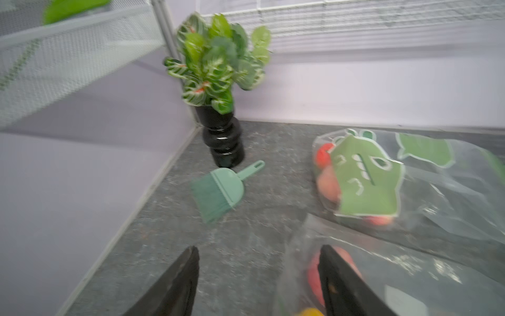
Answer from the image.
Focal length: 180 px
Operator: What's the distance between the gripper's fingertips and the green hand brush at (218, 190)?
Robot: around 349 mm
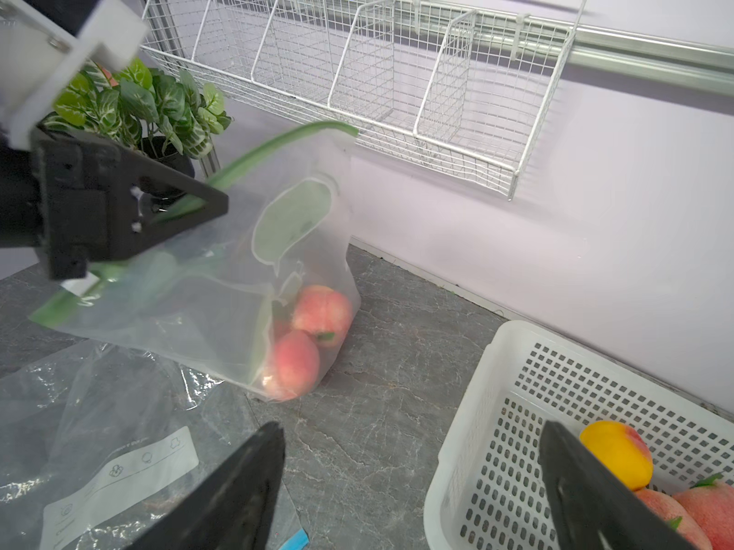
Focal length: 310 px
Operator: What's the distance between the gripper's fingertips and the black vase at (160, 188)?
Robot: around 200 mm
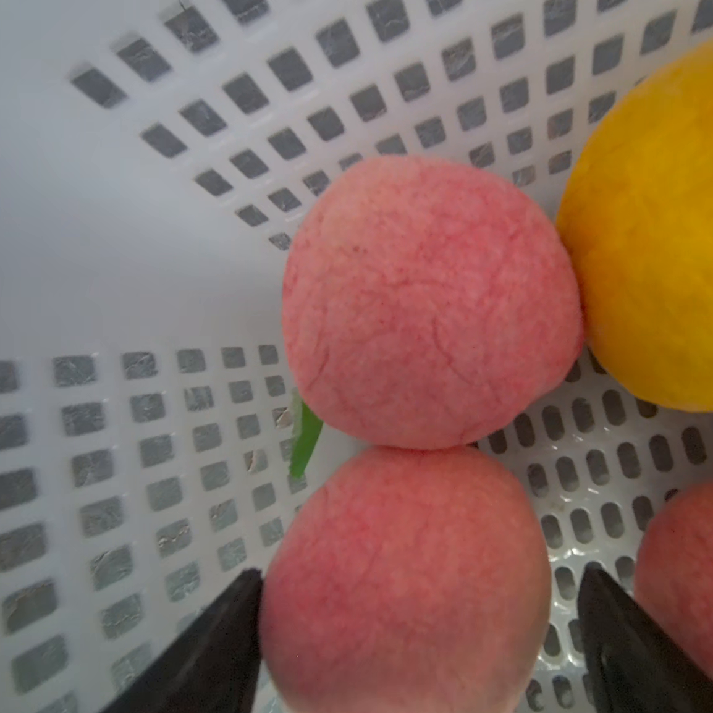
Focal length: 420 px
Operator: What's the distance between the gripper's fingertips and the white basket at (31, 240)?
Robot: around 111 mm
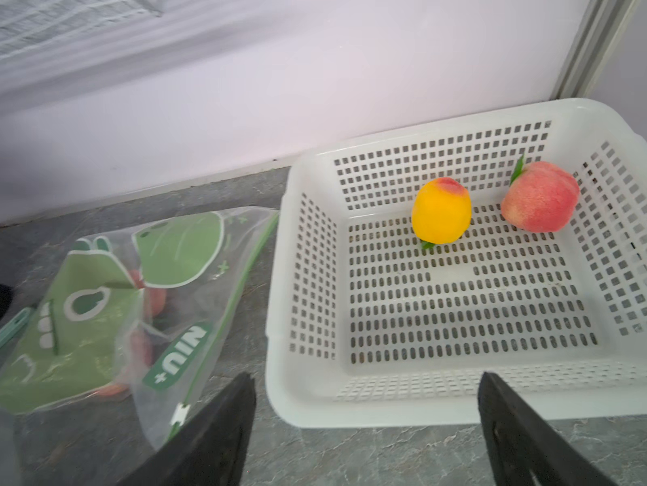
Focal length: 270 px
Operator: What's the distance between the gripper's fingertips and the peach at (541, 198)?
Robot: around 276 mm
